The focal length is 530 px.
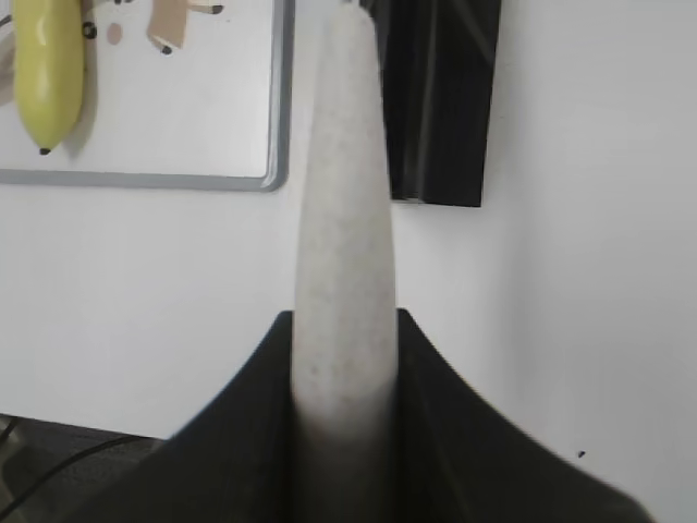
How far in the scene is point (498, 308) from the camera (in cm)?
30.5

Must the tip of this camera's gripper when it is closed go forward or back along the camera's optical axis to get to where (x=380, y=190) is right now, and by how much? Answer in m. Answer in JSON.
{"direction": "back", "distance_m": 0.028}

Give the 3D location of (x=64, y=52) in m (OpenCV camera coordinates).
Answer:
(-0.166, -0.110, 0.314)

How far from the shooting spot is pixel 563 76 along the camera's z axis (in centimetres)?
29.2

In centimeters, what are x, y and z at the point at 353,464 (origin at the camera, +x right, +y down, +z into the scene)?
(0.0, 3.4, 8.1)

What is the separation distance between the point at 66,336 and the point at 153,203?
108mm

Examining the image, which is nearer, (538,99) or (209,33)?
(538,99)

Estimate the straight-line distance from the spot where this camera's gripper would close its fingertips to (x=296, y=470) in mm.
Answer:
39

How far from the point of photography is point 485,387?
0.309 metres

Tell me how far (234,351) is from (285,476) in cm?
26.3

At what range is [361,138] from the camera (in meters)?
0.092

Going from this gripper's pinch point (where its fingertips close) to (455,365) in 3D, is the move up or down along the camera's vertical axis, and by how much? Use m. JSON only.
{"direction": "down", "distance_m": 0.047}

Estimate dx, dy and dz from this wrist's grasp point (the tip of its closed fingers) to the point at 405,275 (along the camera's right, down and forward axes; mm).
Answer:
(33, -6, 192)

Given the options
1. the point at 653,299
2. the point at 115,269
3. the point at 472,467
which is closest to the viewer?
the point at 472,467

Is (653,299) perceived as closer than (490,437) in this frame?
No

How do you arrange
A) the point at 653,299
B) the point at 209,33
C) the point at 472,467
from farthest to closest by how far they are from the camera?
the point at 209,33
the point at 653,299
the point at 472,467

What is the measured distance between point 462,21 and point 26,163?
28.7cm

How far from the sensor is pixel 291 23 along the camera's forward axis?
1.035 ft

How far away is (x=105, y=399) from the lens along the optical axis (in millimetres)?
354

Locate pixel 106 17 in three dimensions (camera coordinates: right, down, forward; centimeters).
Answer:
(-15.0, -13.7, 33.2)

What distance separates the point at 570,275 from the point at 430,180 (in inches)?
3.66

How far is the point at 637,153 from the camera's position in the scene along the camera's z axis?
28.7 centimetres

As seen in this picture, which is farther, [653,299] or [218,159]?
[218,159]

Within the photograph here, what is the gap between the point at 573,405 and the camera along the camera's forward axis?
0.988ft

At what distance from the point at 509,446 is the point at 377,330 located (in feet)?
0.086

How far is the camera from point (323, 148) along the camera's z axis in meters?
0.093
